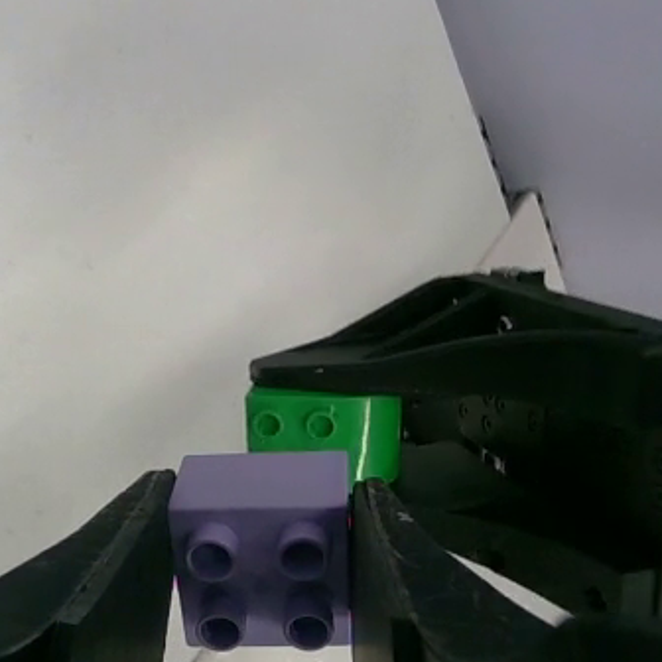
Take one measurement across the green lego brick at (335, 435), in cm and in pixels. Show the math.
Actual size ≈ 4.8 cm
Opposite edges: (246, 429), (400, 440)
Size in pixels = √((400 − 246)² + (440 − 429)²) = 154 px
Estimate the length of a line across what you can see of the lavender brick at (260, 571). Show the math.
Actual size ≈ 3.5 cm
Opposite edges: (260, 454), (260, 645)
Size in pixels = 645 − 454 = 191 px
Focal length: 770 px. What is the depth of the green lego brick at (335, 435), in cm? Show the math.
Depth = focal length × actual size ÷ size in pixels = 770 × 4.8 ÷ 154 = 24.0 cm
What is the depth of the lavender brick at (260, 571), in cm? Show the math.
Depth = focal length × actual size ÷ size in pixels = 770 × 3.5 ÷ 191 = 14.1 cm
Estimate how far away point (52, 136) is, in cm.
37.9
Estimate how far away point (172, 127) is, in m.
0.431
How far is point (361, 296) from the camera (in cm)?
56.0
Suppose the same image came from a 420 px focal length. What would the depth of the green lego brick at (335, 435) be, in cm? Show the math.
Depth = focal length × actual size ÷ size in pixels = 420 × 4.8 ÷ 154 = 13.1 cm
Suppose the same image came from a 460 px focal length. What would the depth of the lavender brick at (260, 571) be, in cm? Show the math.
Depth = focal length × actual size ÷ size in pixels = 460 × 3.5 ÷ 191 = 8.4 cm
